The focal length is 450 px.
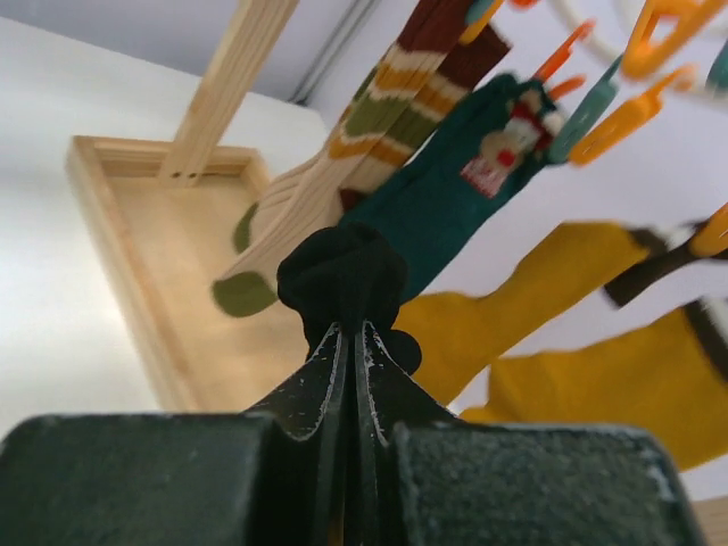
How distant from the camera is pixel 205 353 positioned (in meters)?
0.473

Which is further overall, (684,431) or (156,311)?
(156,311)

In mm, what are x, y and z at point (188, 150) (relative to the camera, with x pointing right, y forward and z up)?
(-206, 520, 148)

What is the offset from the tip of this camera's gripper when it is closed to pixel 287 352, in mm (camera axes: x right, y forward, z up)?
(-89, 391, -71)

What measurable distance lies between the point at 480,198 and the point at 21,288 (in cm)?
41.9

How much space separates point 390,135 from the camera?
0.361m

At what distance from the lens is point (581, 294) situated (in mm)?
253

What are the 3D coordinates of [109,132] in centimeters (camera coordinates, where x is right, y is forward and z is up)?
(-31.9, 55.3, 18.1)

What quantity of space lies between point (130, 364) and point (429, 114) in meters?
0.357

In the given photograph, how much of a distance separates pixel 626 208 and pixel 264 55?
17.46 inches

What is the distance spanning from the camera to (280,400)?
8.5 cm

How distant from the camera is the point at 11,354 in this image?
370 mm

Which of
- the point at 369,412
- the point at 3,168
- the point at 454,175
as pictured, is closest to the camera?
the point at 369,412

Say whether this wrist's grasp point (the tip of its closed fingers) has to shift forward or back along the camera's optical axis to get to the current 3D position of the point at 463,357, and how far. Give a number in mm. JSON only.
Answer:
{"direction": "forward", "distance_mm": 147}

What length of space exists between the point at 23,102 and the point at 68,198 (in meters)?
0.136

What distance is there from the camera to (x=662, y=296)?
19.64 inches

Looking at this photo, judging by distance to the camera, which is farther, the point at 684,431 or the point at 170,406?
the point at 170,406

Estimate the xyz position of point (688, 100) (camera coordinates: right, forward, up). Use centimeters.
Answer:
(35.5, 48.1, 19.3)

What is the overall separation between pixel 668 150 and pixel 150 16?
73.8 cm

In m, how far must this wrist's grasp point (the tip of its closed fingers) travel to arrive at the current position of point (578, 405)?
0.163

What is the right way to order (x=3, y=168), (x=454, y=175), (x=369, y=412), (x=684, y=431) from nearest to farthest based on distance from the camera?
(x=369, y=412)
(x=684, y=431)
(x=454, y=175)
(x=3, y=168)

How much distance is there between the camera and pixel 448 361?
300 mm

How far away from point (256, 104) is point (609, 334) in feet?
2.178

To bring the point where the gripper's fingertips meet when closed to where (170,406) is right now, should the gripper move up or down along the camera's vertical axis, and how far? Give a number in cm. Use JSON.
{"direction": "down", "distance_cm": 9.9}

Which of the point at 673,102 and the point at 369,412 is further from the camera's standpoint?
the point at 673,102

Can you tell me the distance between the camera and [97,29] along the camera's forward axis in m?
0.660

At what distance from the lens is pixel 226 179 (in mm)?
626
